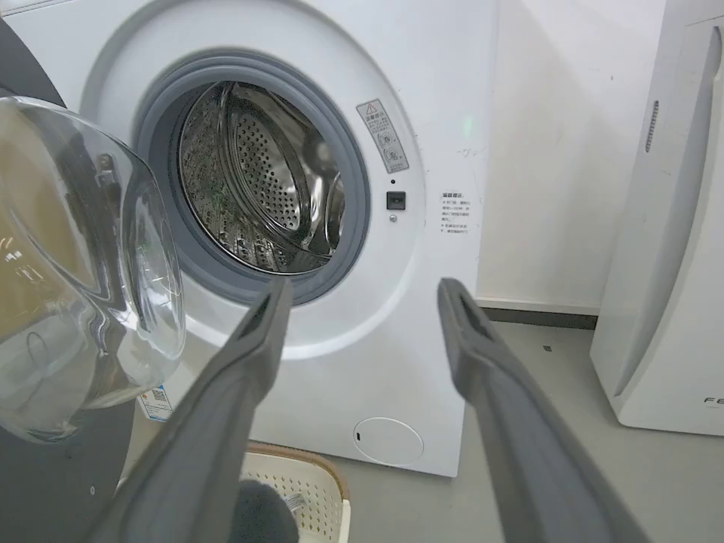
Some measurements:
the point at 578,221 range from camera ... 857 mm.
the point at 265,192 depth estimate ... 885 mm.
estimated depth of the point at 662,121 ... 552 mm.
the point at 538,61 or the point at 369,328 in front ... The point at 369,328.
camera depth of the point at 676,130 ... 516 mm.
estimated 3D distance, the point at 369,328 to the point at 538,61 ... 669 mm.
